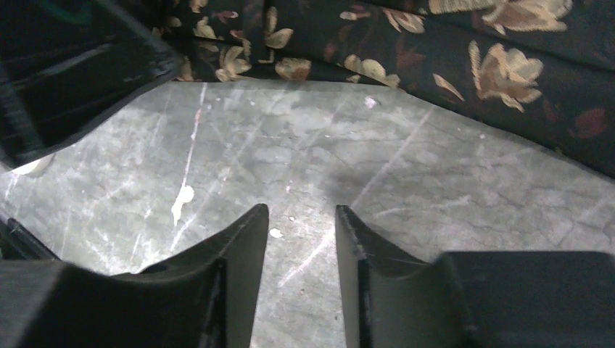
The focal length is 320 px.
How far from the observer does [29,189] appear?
1.104 ft

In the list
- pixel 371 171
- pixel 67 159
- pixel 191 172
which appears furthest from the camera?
pixel 67 159

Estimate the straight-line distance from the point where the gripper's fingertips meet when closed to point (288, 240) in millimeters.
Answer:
47

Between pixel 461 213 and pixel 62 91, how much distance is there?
169 mm

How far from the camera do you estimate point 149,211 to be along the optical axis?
0.25 meters

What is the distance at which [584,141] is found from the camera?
0.12 m

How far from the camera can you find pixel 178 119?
227 mm

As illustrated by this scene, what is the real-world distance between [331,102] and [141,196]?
175 mm

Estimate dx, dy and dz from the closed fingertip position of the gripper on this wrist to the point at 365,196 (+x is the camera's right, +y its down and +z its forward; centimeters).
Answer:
(3.4, -0.6, 1.7)

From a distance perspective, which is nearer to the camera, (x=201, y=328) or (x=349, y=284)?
(x=201, y=328)

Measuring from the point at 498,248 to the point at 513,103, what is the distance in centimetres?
6.3

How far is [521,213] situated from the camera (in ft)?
0.44

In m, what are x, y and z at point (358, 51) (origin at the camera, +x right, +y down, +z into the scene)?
(0.021, -0.056, 0.146)

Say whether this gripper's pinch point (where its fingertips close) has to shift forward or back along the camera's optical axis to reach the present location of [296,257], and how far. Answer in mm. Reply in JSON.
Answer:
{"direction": "forward", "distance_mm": 38}

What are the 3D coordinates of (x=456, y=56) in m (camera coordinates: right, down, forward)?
(0.060, -0.049, 0.132)

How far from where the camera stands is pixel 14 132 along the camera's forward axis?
0.323ft

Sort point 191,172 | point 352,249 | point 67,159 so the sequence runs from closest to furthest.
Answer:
point 352,249 < point 191,172 < point 67,159

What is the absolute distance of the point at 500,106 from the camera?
12.7 centimetres

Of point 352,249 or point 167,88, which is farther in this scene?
point 167,88

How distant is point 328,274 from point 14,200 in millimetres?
390

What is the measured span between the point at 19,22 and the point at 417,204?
0.542 feet

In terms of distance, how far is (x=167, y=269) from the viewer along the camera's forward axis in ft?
0.24

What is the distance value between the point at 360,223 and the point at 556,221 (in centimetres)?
8.6

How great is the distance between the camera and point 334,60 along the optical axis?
0.15 metres

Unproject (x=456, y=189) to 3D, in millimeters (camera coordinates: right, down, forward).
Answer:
(67, 8, 146)

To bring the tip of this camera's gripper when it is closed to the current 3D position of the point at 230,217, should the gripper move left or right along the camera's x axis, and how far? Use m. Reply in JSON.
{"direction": "left", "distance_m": 0.049}

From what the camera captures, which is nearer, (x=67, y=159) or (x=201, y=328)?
(x=201, y=328)
